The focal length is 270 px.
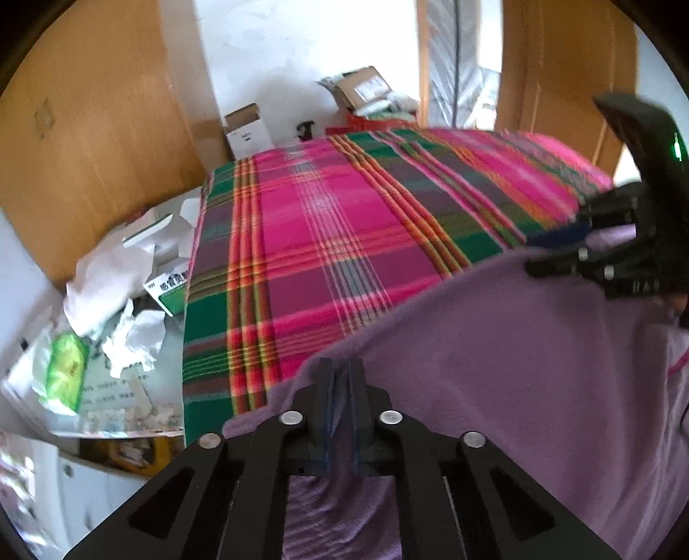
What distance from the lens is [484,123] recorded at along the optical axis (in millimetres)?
1477

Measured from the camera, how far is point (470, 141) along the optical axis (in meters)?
0.339

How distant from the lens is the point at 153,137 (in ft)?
1.475

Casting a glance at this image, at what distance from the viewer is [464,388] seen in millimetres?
115

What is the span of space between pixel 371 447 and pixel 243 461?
0.123ft

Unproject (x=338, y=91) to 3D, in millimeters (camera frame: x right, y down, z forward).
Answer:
(-23, -869, 886)

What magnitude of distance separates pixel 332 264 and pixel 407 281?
54 mm

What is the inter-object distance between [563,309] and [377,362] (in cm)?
13.9

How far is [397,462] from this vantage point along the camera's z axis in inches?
2.44

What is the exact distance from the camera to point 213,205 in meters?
0.265

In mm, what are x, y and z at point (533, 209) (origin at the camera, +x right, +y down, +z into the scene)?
(203, -93, 220)

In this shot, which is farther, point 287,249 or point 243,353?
point 287,249

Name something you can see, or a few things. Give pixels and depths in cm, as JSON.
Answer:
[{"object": "purple garment", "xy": [517, 366], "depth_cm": 11.8}, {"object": "bed", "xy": [302, 224], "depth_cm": 22.0}]

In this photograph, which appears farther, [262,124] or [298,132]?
[298,132]

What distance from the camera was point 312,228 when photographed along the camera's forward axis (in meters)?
0.215

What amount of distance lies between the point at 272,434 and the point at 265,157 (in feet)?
1.206

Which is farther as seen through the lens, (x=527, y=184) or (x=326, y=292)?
(x=527, y=184)

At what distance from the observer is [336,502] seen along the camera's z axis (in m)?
0.085
